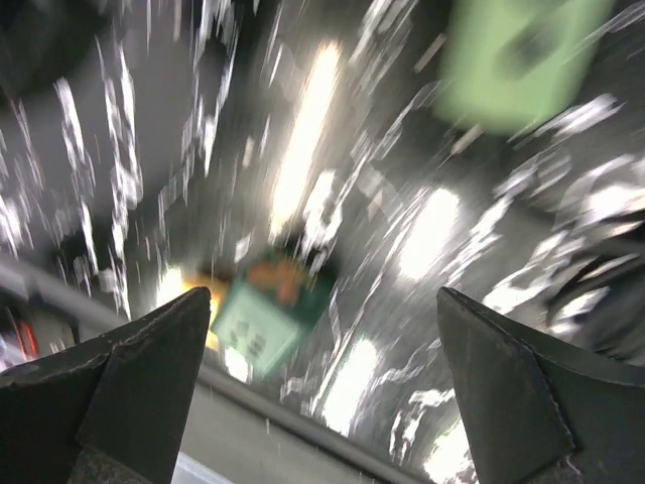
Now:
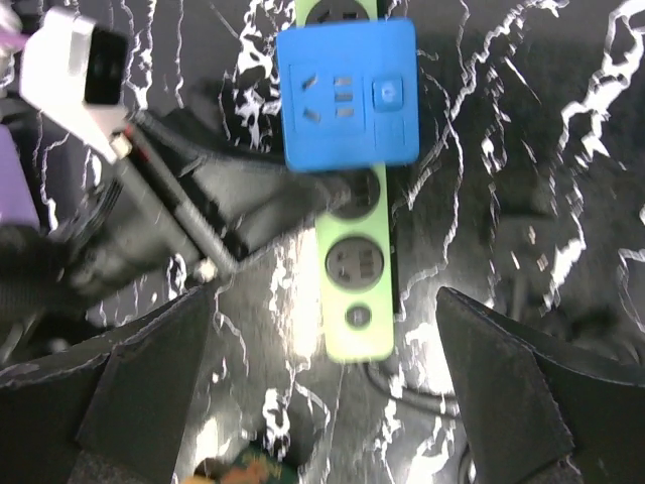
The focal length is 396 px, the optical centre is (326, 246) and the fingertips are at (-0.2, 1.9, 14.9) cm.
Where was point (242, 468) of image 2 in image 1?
[270, 268]
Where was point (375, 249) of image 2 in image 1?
out of view
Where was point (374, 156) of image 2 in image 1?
out of view
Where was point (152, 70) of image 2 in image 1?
out of view
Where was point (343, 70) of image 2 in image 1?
out of view
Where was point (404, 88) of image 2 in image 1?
out of view
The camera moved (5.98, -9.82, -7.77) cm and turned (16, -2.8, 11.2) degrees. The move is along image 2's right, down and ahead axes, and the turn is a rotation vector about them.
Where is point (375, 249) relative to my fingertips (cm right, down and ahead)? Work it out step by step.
Same point in image 1: out of view, so can't triangulate
Depth by eye ≈ 24.1 cm
Right of the camera = (x - centre x) * depth / focal length = (375 - 326) * 24.1 / 396 = 3.0 cm
Down from the camera = (y - centre y) * depth / focal length = (249 - 246) * 24.1 / 396 = 0.2 cm
From the fingertips = (right, down, depth) - fingertips = (3.0, 0.2, 24.1) - (-0.2, 1.9, 14.9) = (3.2, -1.7, 9.2) cm
Between the fingers? no
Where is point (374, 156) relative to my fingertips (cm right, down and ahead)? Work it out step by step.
Same point in image 1: out of view, so can't triangulate
Depth by eye ≈ 17.9 cm
Right of the camera = (x - centre x) * depth / focal length = (374 - 326) * 17.9 / 396 = 2.2 cm
Down from the camera = (y - centre y) * depth / focal length = (156 - 246) * 17.9 / 396 = -4.1 cm
From the fingertips = (right, down, depth) - fingertips = (2.2, -4.1, 17.9) - (-0.2, 1.9, 14.9) = (2.4, -6.0, 3.0) cm
Between the fingers? no
